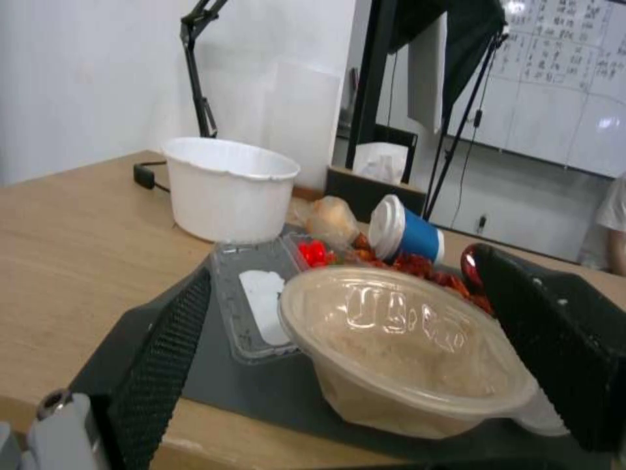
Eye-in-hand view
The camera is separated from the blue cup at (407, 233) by fifty-two centimetres.
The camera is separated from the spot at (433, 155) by two hundred seventy-one centimetres.
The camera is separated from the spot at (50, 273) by thirty-three centimetres.
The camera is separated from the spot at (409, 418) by twenty-three centimetres.
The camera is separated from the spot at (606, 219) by one hundred seventy-two centimetres.
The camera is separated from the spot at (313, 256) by forty-five centimetres.
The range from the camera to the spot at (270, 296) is thirty-eight centimetres.
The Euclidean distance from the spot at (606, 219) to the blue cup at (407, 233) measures one hundred eighty-eight centimetres.
